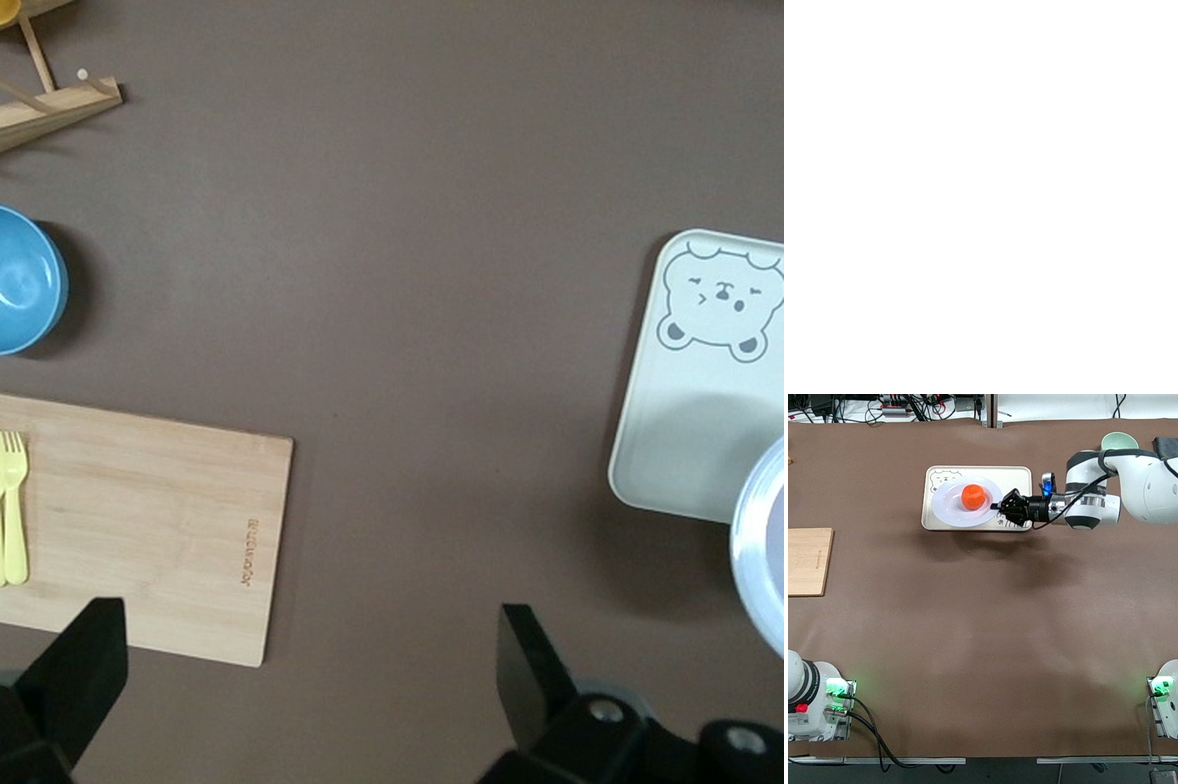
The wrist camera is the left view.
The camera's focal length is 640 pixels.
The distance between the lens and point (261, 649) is 636 mm.
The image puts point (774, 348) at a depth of 617 mm.
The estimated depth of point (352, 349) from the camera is 614 mm.
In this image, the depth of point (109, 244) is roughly 599 mm.
